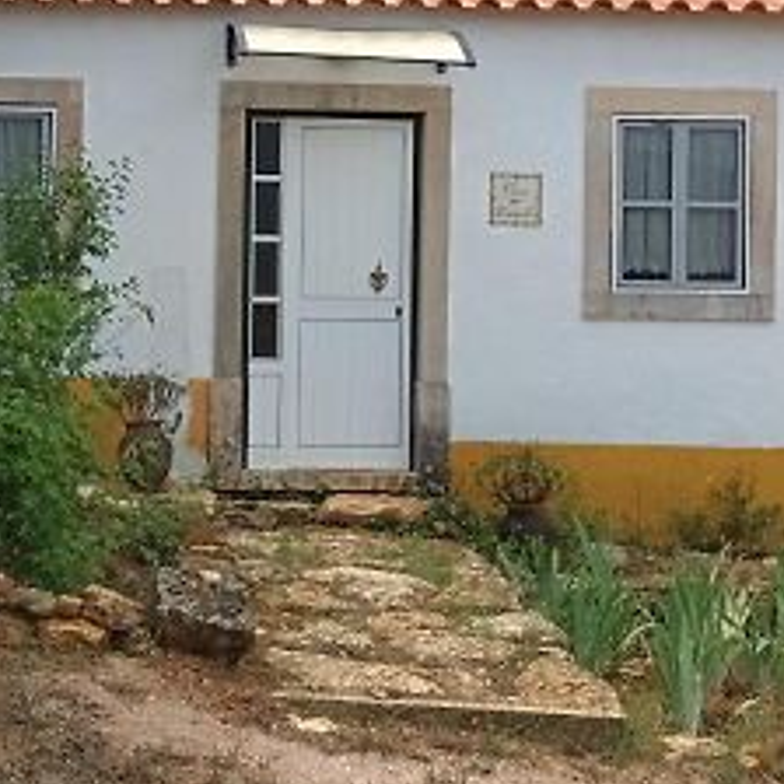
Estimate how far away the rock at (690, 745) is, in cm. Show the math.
Edge pixels: (662, 747), (725, 745)
Actual span ≈ 24.6 cm
Span in the image = √((725 - 662)² + (747 - 745)²) = 63 px
Focal length ≈ 1800 px
Distance = focal length × actual span / span in the image = 1800 × 24.6 / 63 = 702.9 cm
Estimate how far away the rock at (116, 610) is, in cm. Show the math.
Edge pixels: (81, 596), (142, 625)
Actual span ≈ 27.5 cm
Span in the image = √((142 - 81)² + (625 - 596)²) = 68 px
Distance = focal length × actual span / span in the image = 1800 × 27.5 / 68 = 727.9 cm
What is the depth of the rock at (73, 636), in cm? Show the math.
Edge pixels: (38, 630), (107, 635)
Actual span ≈ 27.5 cm
Span in the image = √((107 - 38)² + (635 - 630)²) = 69 px
Distance = focal length × actual span / span in the image = 1800 × 27.5 / 69 = 717.4 cm
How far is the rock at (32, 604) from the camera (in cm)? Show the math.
Edge pixels: (13, 602), (57, 602)
Actual span ≈ 17.2 cm
Span in the image = 57 - 13 = 44 px
Distance = focal length × actual span / span in the image = 1800 × 17.2 / 44 = 703.6 cm
